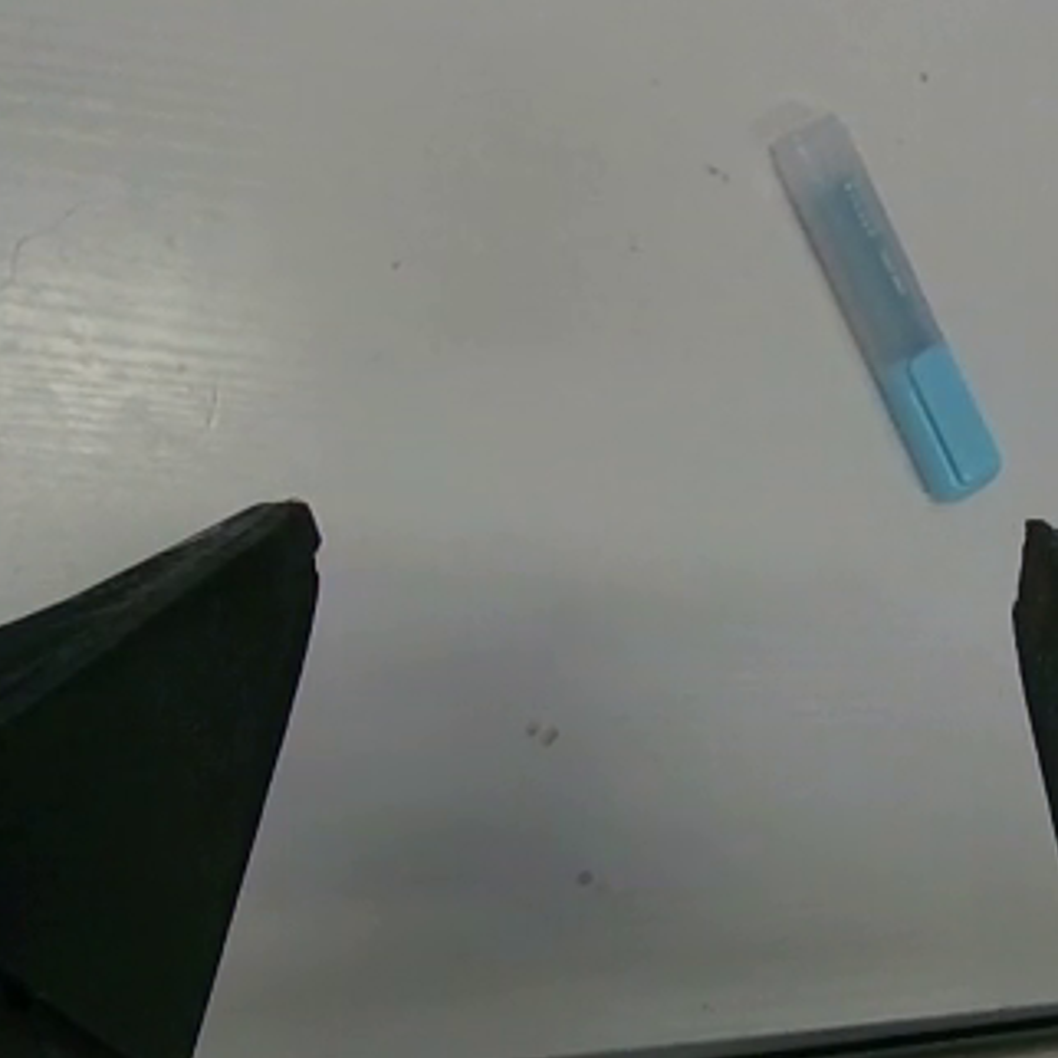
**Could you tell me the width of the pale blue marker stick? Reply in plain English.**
Close to 2.4 cm.

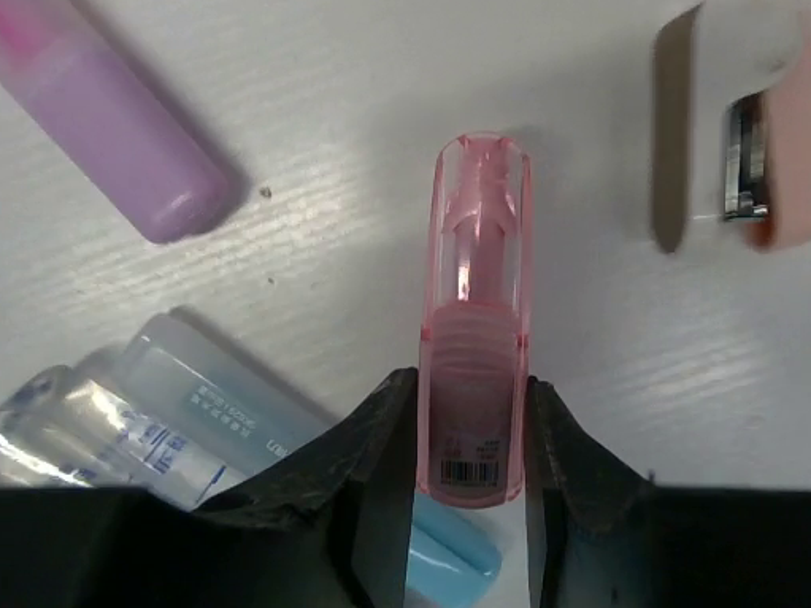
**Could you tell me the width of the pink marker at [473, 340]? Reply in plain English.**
Close to 2.3 cm.

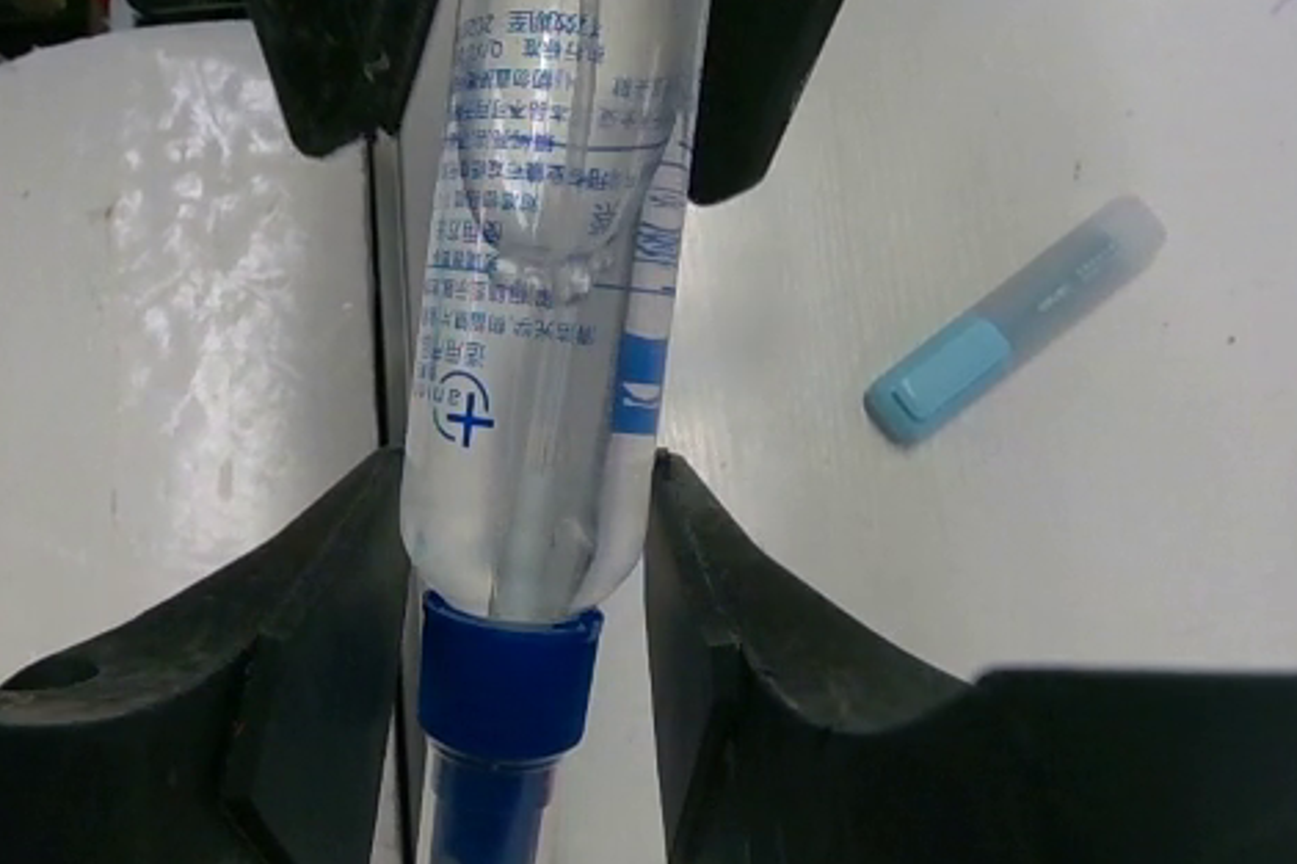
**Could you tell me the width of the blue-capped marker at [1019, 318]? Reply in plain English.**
Close to 2.6 cm.

